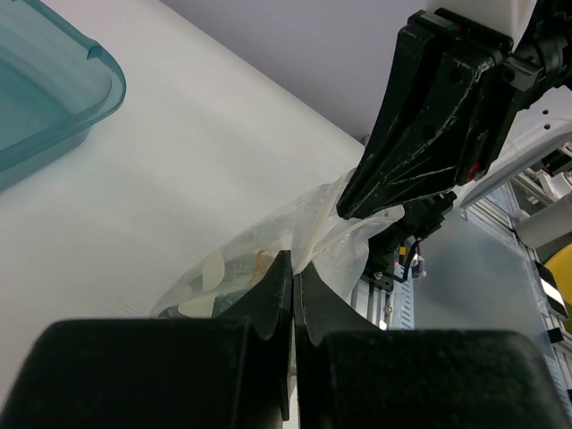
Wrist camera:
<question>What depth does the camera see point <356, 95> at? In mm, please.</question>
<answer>755 mm.</answer>
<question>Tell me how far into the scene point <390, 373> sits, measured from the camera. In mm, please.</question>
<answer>31 mm.</answer>
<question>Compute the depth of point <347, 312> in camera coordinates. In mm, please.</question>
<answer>86 mm.</answer>
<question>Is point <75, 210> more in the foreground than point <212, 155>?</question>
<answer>Yes.</answer>
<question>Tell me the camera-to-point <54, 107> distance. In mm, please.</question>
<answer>413 mm.</answer>
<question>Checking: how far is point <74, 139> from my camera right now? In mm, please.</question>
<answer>381 mm.</answer>
